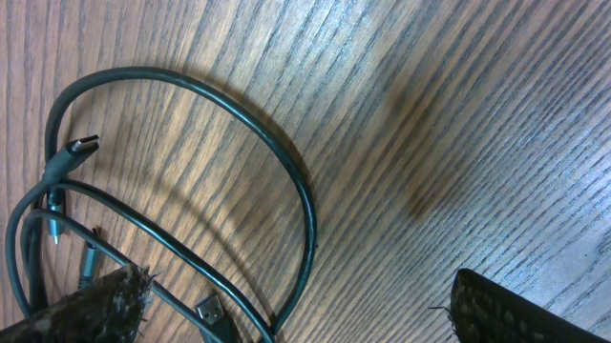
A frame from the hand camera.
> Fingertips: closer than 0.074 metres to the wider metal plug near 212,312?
No.
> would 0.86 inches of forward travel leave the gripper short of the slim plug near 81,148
Yes.
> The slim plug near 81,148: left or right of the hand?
left
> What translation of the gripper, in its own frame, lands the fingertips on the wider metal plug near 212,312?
Left by 0.048 metres; down by 0.066 metres; forward by 0.046 metres.
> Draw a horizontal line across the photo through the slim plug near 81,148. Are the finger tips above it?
No.
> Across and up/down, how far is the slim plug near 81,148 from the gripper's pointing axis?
Left by 0.093 metres; up by 0.026 metres.
